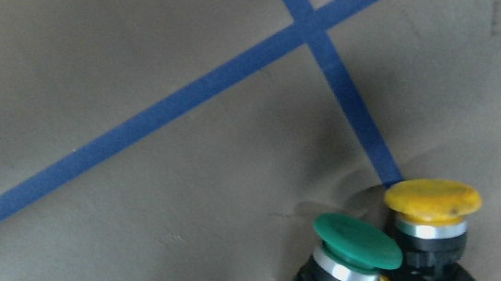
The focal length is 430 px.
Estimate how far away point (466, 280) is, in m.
0.18
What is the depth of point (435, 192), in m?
0.17
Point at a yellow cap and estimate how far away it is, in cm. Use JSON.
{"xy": [424, 201], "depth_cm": 17.1}
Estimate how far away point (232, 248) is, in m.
0.20
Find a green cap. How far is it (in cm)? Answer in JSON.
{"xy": [354, 244], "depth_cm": 16.2}
